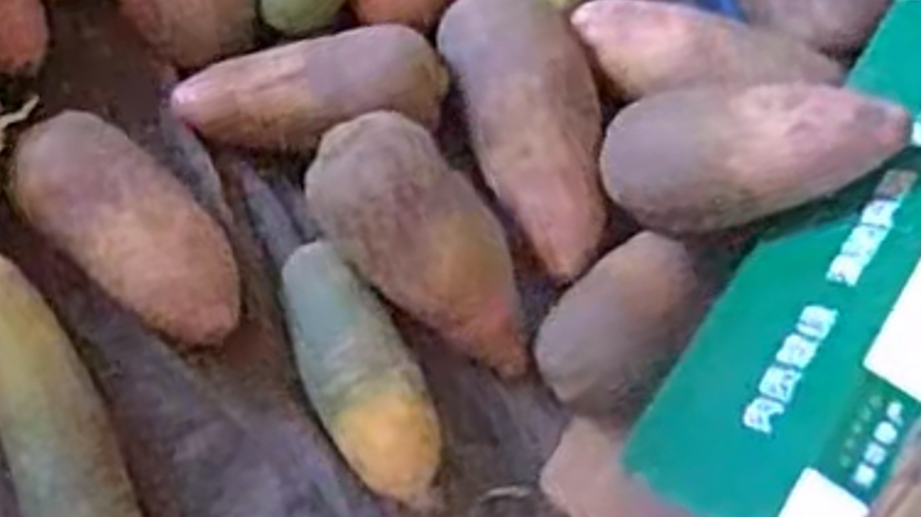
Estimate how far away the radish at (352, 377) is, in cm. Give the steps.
Edges: (288, 254), (432, 509)
Physical size ≈ 15.1 cm
Apparent size = √((432 - 288)² + (509 - 254)²) = 293 px
Focal length ≈ 1460 px
Depth = focal length × physical size / apparent size = 1460 × 15.1 / 293 = 75.2 cm
